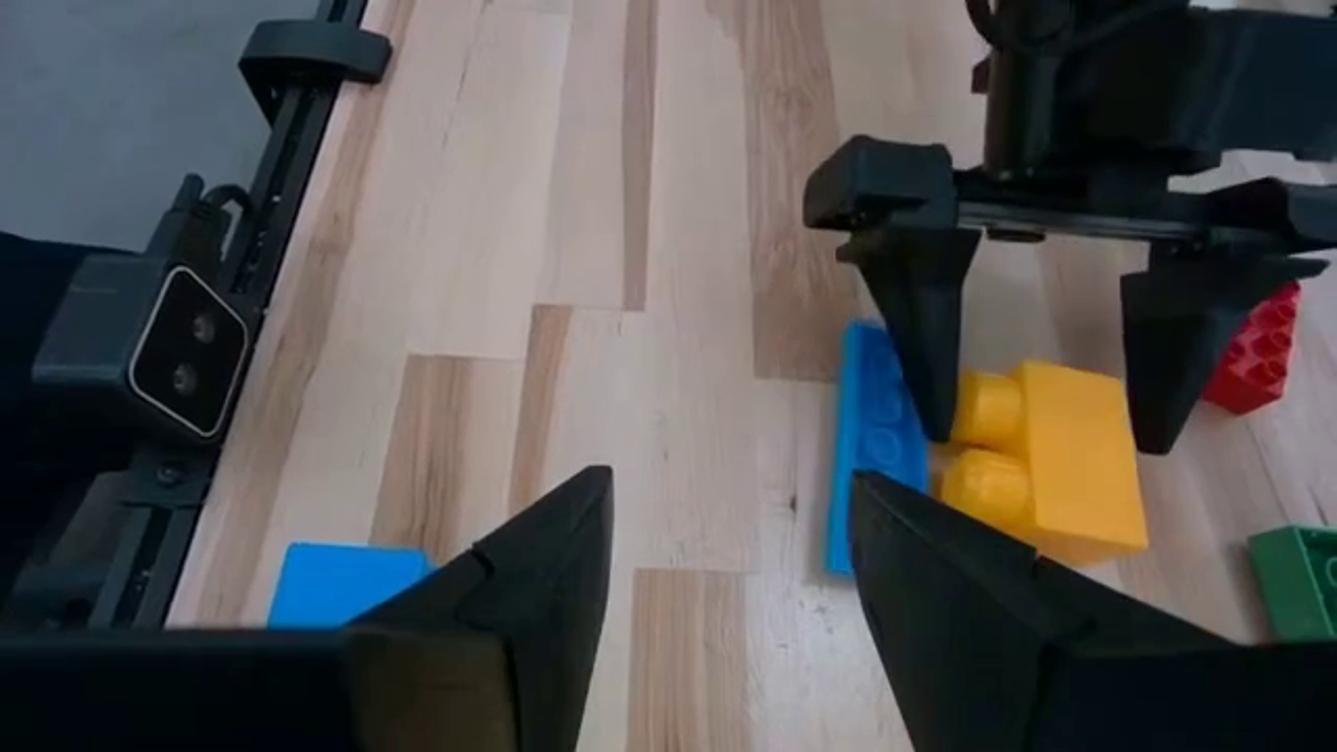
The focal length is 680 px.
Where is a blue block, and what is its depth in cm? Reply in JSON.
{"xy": [880, 431], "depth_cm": 24.6}
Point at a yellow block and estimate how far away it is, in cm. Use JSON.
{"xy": [1041, 479], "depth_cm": 22.5}
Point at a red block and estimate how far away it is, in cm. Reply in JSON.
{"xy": [1246, 385], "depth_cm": 26.9}
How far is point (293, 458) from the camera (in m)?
0.231
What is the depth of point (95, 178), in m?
1.193
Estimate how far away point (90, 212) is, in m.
1.162
